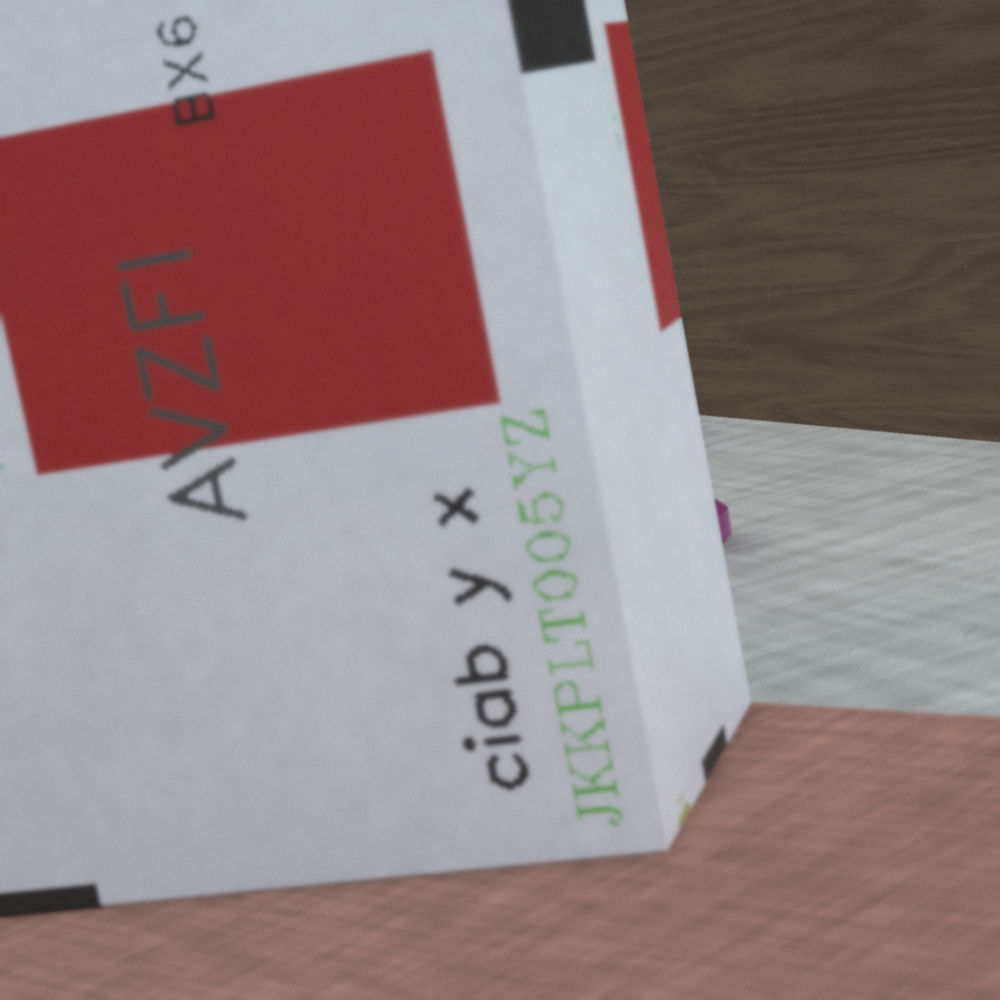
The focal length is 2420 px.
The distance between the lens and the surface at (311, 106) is 0.291 m.
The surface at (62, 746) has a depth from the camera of 0.318 m.
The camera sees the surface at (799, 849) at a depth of 0.292 m.
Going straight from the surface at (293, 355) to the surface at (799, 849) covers 0.086 m.
